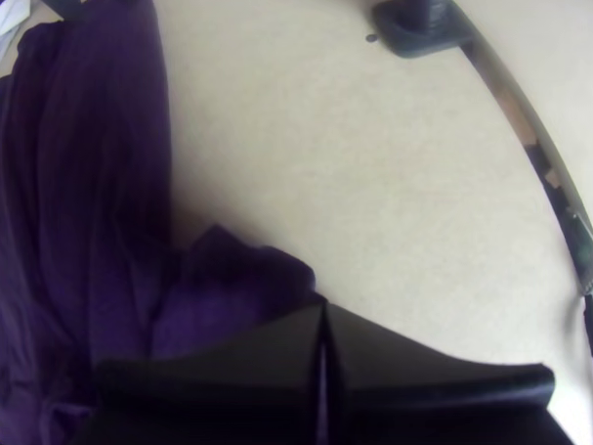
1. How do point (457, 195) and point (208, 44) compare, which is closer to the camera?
point (457, 195)
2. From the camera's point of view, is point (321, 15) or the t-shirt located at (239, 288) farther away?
point (321, 15)
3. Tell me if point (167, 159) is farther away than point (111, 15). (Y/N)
N
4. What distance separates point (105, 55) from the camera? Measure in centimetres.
approx. 20.5 centimeters
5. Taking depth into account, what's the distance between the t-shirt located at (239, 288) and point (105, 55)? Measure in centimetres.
approx. 20.9 centimeters
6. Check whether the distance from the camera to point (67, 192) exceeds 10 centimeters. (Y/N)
Y
